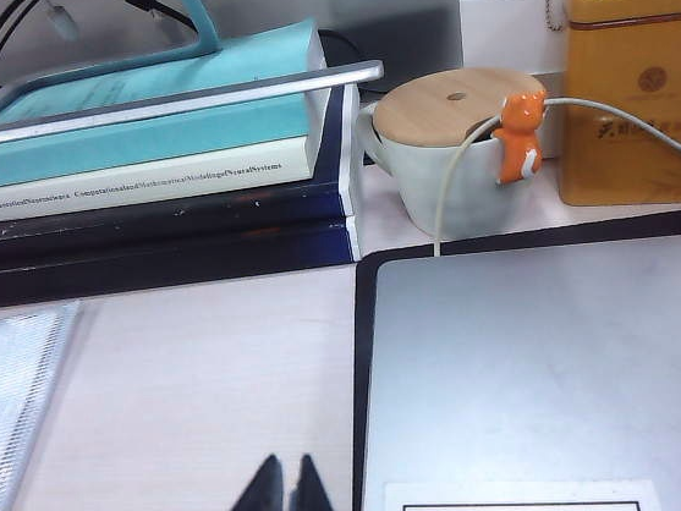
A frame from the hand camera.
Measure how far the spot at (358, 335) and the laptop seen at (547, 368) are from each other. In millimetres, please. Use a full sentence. The spot at (358, 335) and the laptop seen at (547, 368) are 104 mm apart.
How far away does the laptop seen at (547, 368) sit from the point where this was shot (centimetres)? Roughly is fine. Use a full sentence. Along the camera's viewing axis, the laptop seen at (547, 368) is 23 cm out.
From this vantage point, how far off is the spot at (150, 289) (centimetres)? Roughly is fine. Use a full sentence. From where the picture was taken, the spot at (150, 289) is about 37 cm away.
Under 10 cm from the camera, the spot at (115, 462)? no
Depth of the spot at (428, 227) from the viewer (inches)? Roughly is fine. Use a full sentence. The spot at (428, 227) sits 14 in from the camera.
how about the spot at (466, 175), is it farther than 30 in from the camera no
